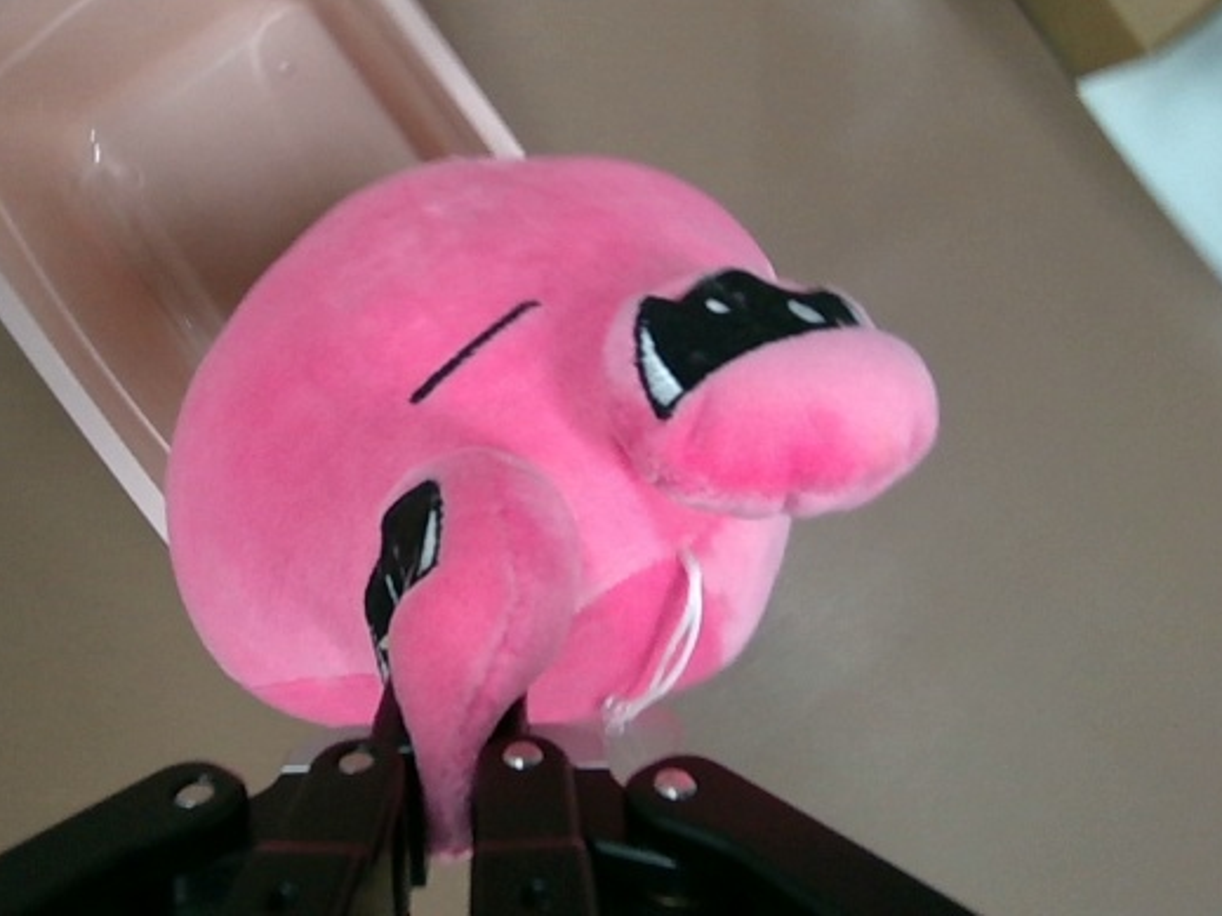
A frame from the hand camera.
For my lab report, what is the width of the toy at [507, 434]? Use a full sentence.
From the image, the width of the toy at [507, 434] is estimated at 14.3 cm.
